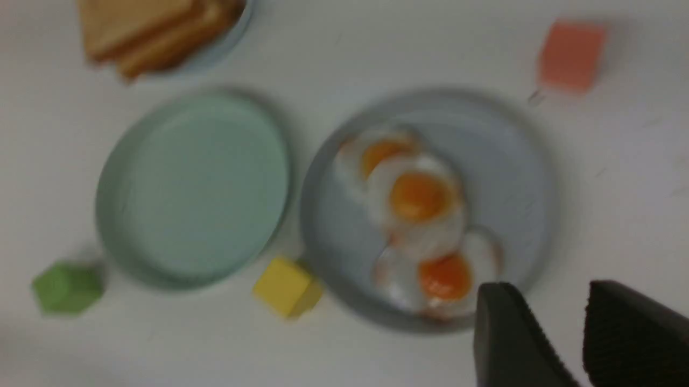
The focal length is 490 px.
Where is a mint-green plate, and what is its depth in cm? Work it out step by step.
Pixel: (195, 181)
Endpoints: (99, 233), (286, 150)
Size in pixels = √((286 - 99)² + (233 - 150)²) = 205 px
Real size ≈ 18.0 cm
Depth = focal length · real size / size in pixels = 490 · 18.0 / 205 = 43.0 cm
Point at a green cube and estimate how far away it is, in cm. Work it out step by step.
Pixel: (68, 285)
Endpoints: (52, 266), (82, 311)
Size in pixels = √((82 - 52)² + (311 - 266)²) = 54 px
Real size ≈ 4.6 cm
Depth = focal length · real size / size in pixels = 490 · 4.6 / 54 = 41.7 cm
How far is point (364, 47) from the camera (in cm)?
42.7
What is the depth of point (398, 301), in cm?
35.1
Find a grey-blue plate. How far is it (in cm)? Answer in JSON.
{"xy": [472, 130], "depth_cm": 37.3}
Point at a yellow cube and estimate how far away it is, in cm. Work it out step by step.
Pixel: (288, 288)
Endpoints: (265, 270), (312, 307)
Size in pixels = √((312 - 265)² + (307 - 270)²) = 60 px
Real size ≈ 4.5 cm
Depth = focal length · real size / size in pixels = 490 · 4.5 / 60 = 36.8 cm
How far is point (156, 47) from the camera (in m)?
0.43
